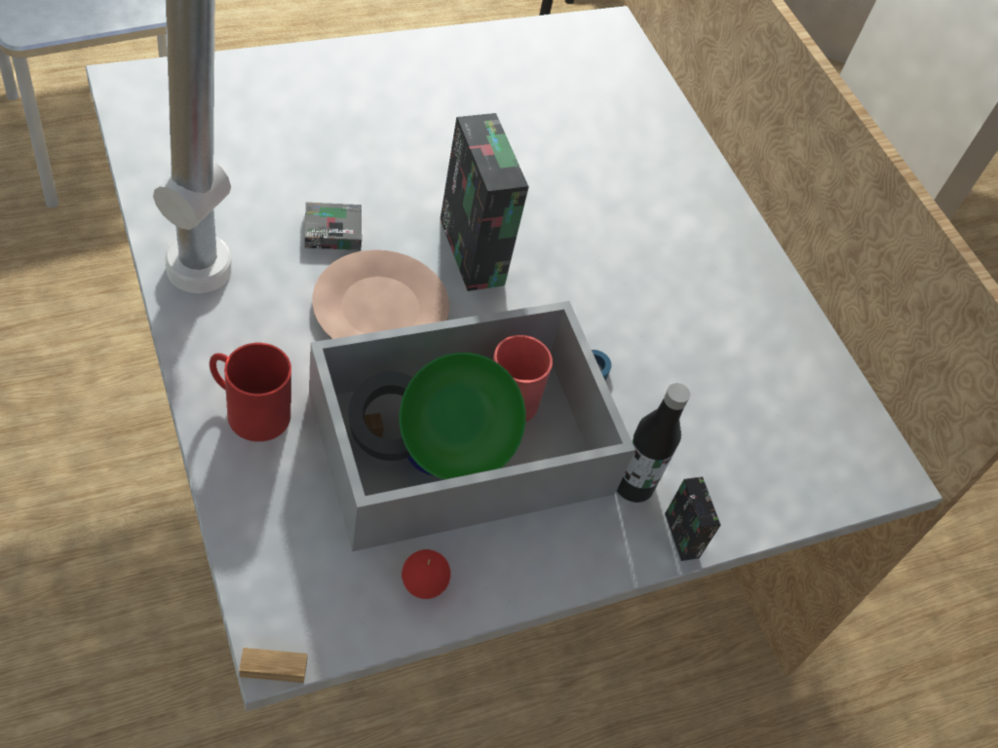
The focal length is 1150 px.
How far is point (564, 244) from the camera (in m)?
1.896
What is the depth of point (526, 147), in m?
2.019
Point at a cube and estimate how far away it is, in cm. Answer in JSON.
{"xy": [374, 424], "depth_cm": 160.4}
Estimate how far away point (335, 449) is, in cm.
150.3
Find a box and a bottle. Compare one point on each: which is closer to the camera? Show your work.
Box: at (332, 226), depth ≈ 180.9 cm
Bottle: at (654, 445), depth ≈ 151.3 cm
Depths: 151.3 < 180.9
Closer to the camera: bottle
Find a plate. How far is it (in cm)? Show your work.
Location: (377, 294)
Opposite edges: (312, 300), (439, 280)
Size in the image = √((439 - 312)² + (300 - 280)²) = 129 px
Actual size ≈ 19.9 cm
Distance from the camera = focal length × actual size / size in the image = 1150 × 19.9 / 129 = 177.4 cm
